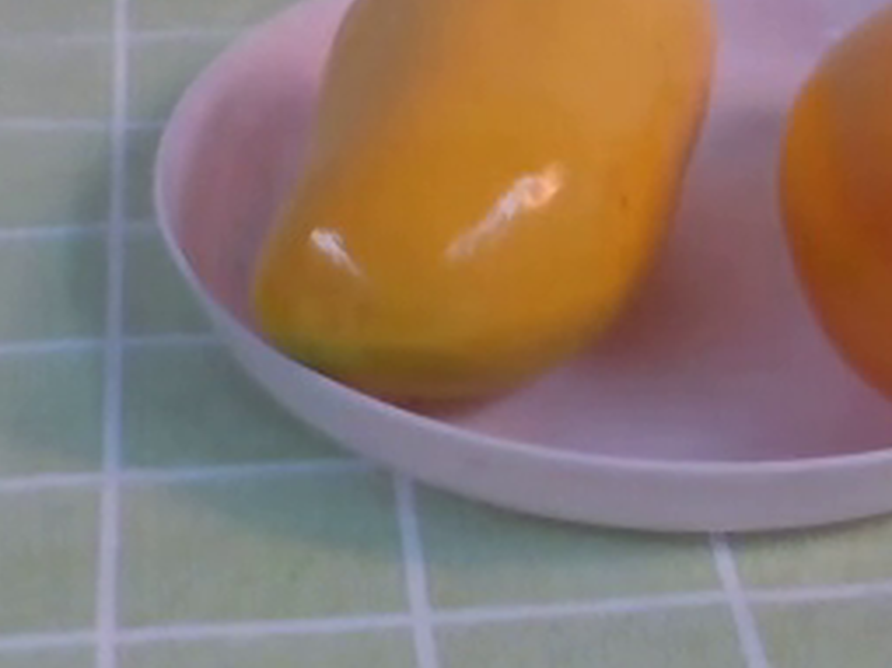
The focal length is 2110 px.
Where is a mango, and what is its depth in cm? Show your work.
Location: (515, 85)
Opposite edges: (318, 89), (672, 211)
Size in the image = sqrt((672 - 318)^2 + (211 - 89)^2) = 374 px
Actual size ≈ 6.3 cm
Depth = focal length * actual size / size in the image = 2110 * 6.3 / 374 = 35.5 cm
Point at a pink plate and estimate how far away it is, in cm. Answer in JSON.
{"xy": [711, 417], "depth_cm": 35.6}
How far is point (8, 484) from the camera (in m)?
0.354
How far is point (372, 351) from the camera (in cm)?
33.2
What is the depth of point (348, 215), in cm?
32.9
